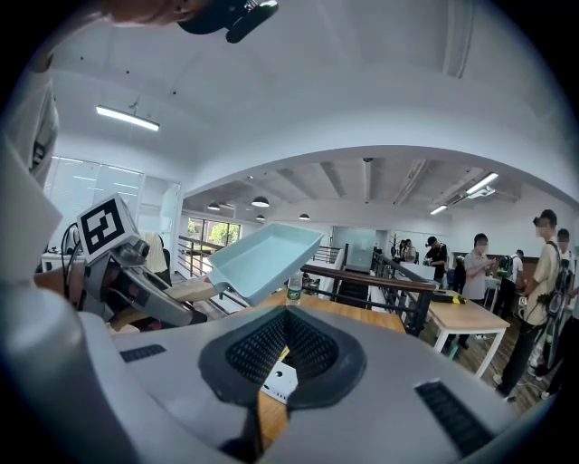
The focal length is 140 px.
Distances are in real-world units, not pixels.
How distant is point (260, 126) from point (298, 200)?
517.0cm

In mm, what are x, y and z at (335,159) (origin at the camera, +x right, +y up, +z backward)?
(490, 825, -1309)

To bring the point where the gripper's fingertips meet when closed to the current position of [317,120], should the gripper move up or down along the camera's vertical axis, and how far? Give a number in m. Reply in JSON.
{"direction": "up", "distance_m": 1.415}

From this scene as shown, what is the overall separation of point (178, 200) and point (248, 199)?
365.2cm

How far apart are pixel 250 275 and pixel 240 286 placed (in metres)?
0.033

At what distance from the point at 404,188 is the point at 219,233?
8.072 m

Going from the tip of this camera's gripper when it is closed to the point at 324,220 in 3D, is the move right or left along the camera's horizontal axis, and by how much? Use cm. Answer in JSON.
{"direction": "right", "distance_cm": 169.3}

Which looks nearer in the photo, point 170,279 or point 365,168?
point 170,279

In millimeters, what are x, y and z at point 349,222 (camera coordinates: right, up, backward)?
(2796, 627, -6011)

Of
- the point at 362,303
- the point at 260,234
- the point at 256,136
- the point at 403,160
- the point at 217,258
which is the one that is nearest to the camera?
the point at 217,258

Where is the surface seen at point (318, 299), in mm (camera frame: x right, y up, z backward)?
(247, -533, -1071)

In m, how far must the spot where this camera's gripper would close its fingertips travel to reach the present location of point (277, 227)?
0.265

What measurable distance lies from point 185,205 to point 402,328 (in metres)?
6.755

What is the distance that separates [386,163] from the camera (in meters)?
3.091

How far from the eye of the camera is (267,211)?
25.096 feet

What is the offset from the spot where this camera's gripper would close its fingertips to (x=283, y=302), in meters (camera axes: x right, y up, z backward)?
(-0.037, -0.445, -0.859)

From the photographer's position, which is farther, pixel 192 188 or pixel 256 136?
pixel 192 188

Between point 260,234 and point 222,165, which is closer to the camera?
point 260,234

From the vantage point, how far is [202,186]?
99.38 inches

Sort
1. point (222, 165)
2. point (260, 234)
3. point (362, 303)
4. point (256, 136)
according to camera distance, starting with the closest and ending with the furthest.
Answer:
point (260, 234)
point (362, 303)
point (256, 136)
point (222, 165)

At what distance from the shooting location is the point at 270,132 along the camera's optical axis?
1.665 m

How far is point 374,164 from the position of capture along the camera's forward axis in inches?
129.67

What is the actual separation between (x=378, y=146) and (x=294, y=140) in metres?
0.930

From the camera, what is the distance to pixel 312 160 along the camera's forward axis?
1424 millimetres

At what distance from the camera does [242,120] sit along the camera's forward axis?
2083 millimetres

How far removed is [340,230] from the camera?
21.061 ft

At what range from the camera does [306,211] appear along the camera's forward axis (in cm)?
680.0
